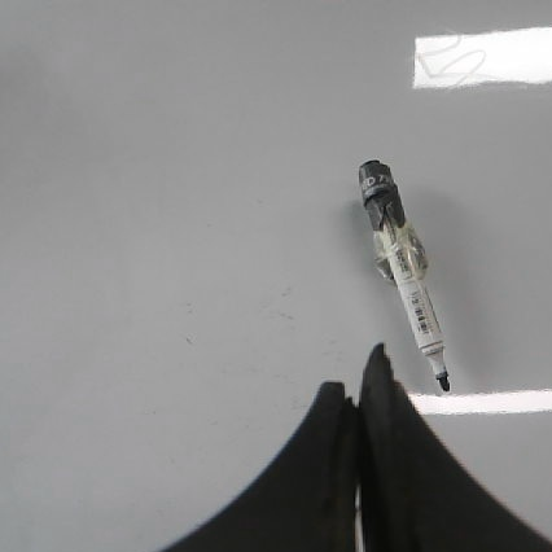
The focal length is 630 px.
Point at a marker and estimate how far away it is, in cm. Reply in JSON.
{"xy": [402, 259], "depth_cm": 36.0}
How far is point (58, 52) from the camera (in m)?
0.419
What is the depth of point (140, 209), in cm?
39.4
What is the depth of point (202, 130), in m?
0.405
